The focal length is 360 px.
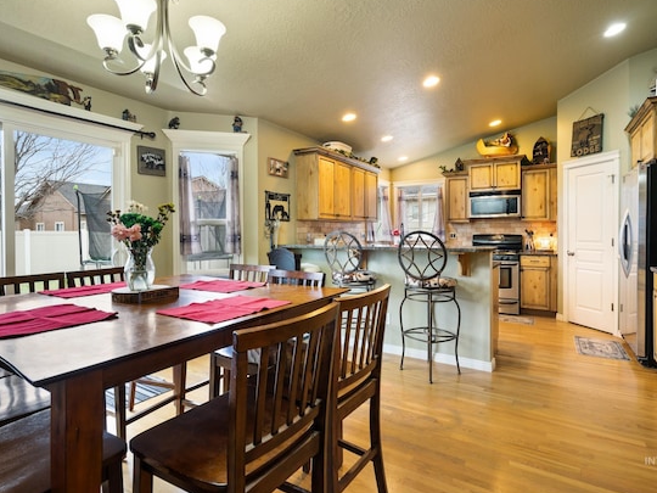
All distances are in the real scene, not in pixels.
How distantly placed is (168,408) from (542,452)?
2.33m

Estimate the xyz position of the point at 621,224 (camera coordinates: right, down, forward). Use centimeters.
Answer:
(327, -24, 380)

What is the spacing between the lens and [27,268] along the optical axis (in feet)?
9.96

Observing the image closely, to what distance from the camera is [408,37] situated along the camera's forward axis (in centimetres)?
291

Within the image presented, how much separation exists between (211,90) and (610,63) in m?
4.46

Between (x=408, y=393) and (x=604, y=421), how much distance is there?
49.0 inches

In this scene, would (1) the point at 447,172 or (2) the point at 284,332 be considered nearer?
(2) the point at 284,332

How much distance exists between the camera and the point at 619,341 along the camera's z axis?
3.82 m

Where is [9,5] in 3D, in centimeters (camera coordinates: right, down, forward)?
(-188, -142, 217)

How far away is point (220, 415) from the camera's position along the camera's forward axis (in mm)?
1259

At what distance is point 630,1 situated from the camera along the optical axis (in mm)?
2826

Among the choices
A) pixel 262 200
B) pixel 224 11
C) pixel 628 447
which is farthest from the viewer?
pixel 262 200

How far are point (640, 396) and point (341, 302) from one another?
9.14ft

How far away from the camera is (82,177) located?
132 inches

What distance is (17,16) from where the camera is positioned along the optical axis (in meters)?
2.26

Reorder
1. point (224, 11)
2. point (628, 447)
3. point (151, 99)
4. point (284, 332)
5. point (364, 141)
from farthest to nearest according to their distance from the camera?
1. point (364, 141)
2. point (151, 99)
3. point (224, 11)
4. point (628, 447)
5. point (284, 332)

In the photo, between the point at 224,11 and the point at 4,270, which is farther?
the point at 4,270

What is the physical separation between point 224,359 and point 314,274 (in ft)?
2.38

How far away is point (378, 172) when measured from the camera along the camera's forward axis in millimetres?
6508

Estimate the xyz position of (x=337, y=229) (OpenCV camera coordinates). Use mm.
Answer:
(164, -282, 5836)

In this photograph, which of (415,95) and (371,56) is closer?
(371,56)

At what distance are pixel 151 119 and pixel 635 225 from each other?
4.85 meters

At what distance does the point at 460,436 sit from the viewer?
6.86 ft
